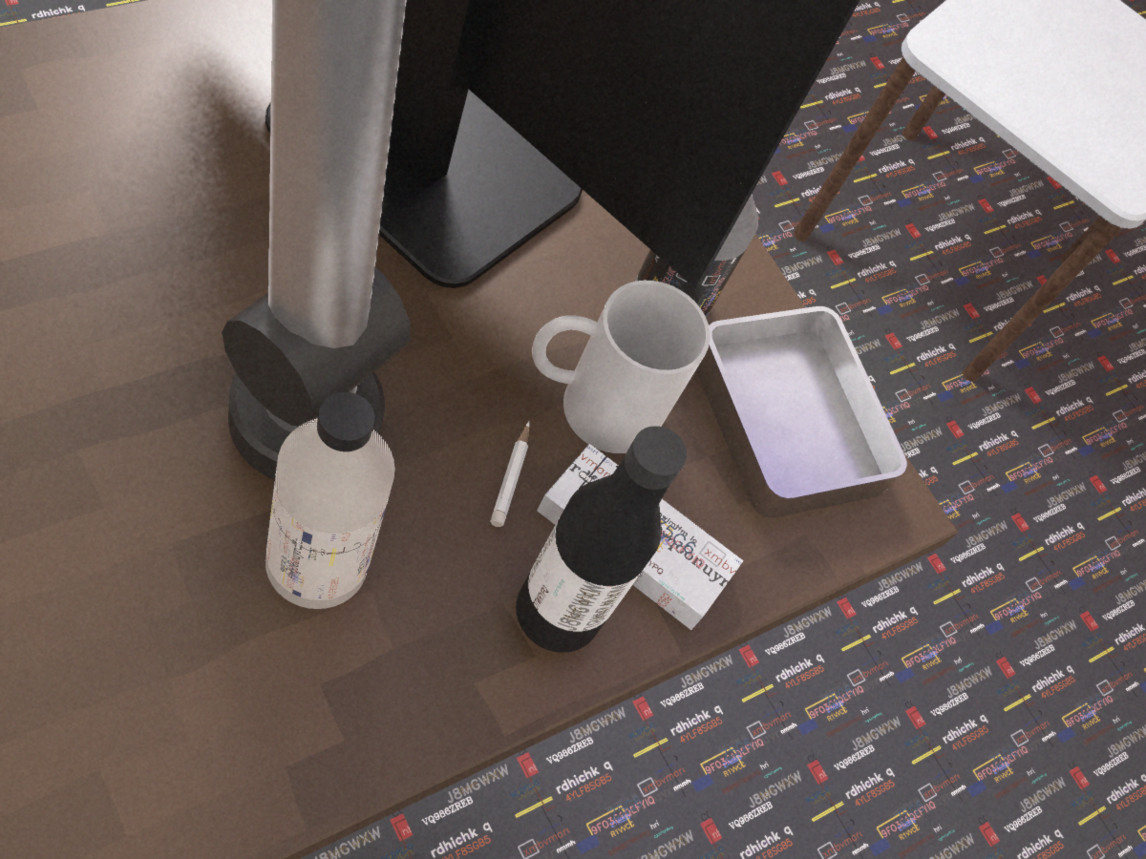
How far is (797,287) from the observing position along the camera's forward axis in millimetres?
2301

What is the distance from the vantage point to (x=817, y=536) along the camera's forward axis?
99.1 centimetres

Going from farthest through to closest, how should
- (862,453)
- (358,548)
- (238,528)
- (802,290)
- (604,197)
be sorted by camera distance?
(802,290) → (862,453) → (604,197) → (238,528) → (358,548)

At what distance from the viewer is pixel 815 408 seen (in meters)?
1.045

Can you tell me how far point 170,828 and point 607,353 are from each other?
40.2 cm

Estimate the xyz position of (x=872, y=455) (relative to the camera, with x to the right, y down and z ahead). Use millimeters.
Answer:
(232, 20, 1037)

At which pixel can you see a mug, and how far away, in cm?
(617, 382), 91.0 cm

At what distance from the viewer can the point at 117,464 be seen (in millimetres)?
885

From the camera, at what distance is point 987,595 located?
208.6 centimetres

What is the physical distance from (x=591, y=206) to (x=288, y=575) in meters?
0.423

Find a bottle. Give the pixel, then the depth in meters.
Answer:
(600, 545), 0.770 meters

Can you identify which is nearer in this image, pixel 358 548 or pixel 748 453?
pixel 358 548

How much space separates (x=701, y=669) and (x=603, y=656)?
1032 mm

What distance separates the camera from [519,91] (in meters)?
0.946

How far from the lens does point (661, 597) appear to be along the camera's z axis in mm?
922

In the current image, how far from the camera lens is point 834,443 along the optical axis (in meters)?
1.033

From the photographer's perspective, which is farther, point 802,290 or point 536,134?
point 802,290

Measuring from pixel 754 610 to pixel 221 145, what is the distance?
0.536m

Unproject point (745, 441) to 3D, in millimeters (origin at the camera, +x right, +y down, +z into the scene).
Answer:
(127, 9, 984)
